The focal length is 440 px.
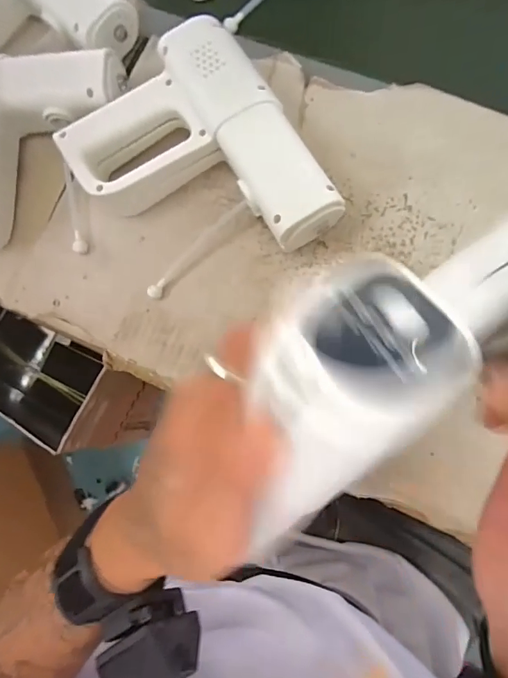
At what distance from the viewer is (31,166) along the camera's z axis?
0.46 meters

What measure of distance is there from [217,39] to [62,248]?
234mm

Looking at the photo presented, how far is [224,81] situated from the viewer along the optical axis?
36.4cm

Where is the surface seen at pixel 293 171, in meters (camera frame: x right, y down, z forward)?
(0.032, -0.136, 0.359)

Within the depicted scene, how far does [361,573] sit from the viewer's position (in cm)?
40.9

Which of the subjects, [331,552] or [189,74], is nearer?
[189,74]

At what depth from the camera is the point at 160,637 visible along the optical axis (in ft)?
0.73

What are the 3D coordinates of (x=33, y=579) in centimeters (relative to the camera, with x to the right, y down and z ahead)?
(-13.5, 14.7, 27.1)

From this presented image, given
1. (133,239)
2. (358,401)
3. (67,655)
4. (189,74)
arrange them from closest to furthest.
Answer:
(358,401) → (67,655) → (189,74) → (133,239)

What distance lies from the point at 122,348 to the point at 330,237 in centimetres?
21.9

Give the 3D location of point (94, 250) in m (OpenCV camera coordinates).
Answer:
(-0.156, -0.086, 0.432)

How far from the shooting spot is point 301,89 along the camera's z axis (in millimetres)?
417

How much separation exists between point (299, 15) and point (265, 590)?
1.811 feet

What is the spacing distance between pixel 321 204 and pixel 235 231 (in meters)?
0.10

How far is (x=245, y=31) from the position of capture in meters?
0.46

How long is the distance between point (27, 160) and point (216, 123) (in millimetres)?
217

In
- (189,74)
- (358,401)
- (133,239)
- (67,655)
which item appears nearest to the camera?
(358,401)

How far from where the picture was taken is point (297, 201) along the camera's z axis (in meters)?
0.35

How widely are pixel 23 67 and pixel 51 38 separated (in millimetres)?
72

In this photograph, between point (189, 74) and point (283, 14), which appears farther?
point (283, 14)

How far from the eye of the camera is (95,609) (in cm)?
23.4

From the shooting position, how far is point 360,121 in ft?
1.35

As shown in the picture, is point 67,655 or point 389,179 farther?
point 389,179
